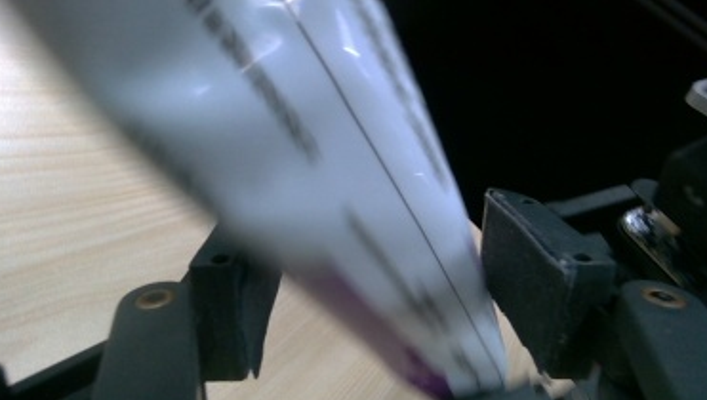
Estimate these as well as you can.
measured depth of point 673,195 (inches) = 5
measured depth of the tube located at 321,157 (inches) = 3
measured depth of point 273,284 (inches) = 3
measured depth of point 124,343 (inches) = 2
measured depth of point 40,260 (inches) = 7
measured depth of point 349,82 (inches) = 3
